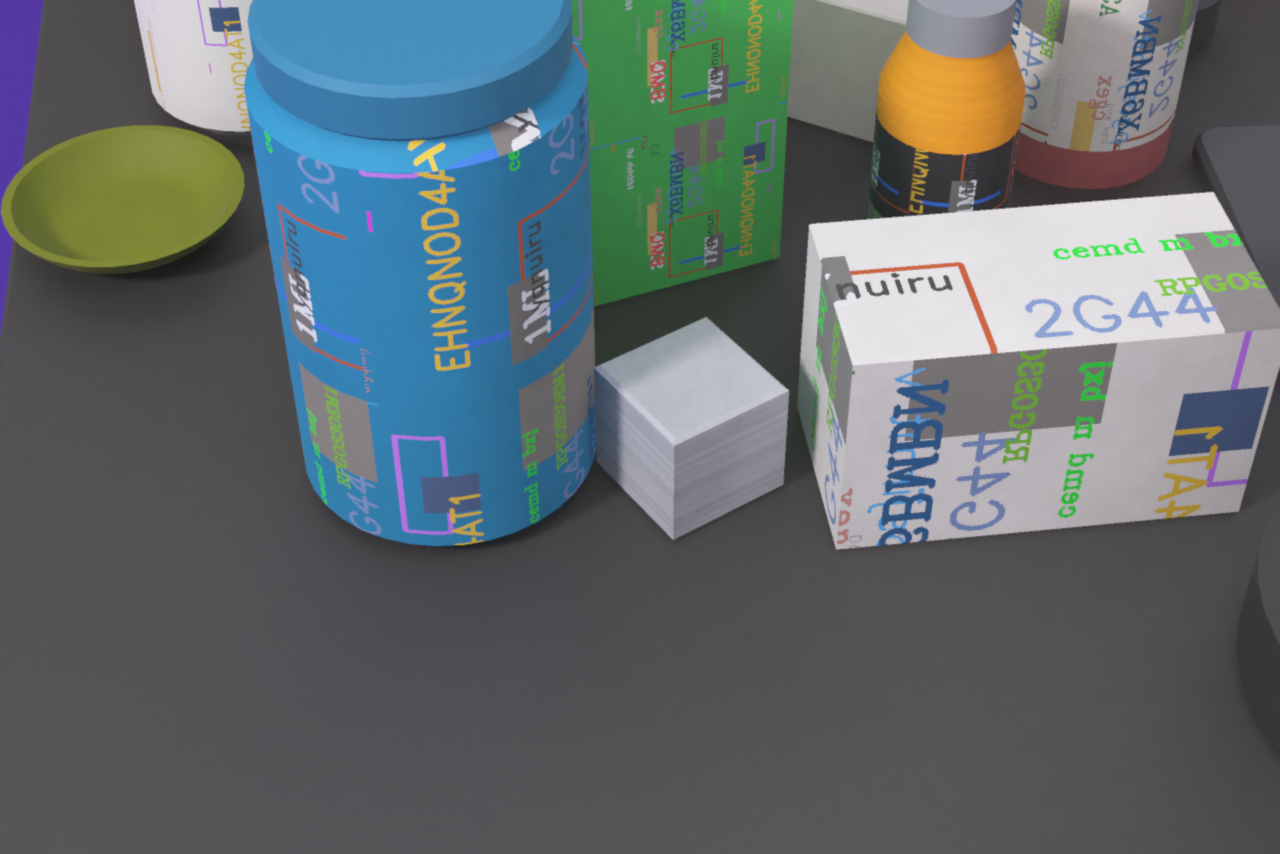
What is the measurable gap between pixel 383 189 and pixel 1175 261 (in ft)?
0.692

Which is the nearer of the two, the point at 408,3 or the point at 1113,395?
the point at 408,3

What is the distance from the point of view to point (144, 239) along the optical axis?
638mm

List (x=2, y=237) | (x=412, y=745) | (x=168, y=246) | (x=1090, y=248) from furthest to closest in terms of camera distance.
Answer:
(x=2, y=237)
(x=168, y=246)
(x=1090, y=248)
(x=412, y=745)

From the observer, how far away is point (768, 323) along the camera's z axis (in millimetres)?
612

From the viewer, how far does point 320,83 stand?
1.463ft

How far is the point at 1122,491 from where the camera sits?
53.9cm

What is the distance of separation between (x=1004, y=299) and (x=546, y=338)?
0.118 meters

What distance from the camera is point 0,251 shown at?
1.665 meters

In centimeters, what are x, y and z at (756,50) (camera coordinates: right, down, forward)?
(3.4, -10.9, 57.8)

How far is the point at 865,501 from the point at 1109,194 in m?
0.188

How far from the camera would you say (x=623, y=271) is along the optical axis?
2.010 feet

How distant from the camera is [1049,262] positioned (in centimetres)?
52.4

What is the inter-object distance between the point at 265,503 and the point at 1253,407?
268 millimetres

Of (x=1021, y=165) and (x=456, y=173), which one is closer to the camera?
(x=456, y=173)

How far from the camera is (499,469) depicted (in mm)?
521

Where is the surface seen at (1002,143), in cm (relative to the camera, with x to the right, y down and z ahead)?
(10.5, -8.2, 57.7)
